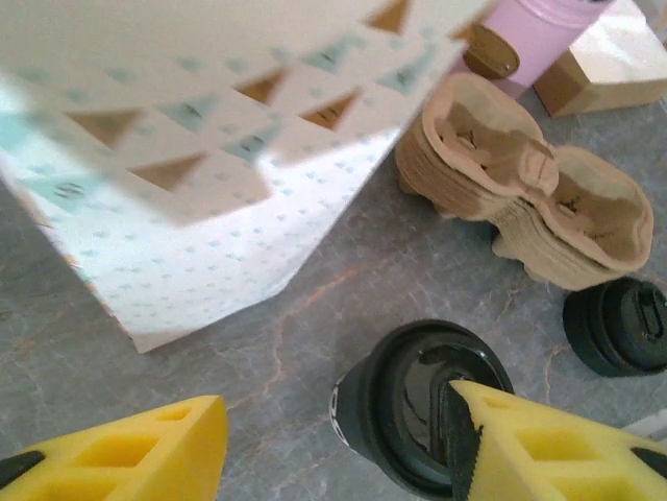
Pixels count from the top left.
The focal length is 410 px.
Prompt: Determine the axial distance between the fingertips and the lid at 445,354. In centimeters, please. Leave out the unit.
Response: 10.0

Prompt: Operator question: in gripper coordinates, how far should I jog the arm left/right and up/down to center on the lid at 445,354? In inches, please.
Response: right by 2.3 / down by 2.7

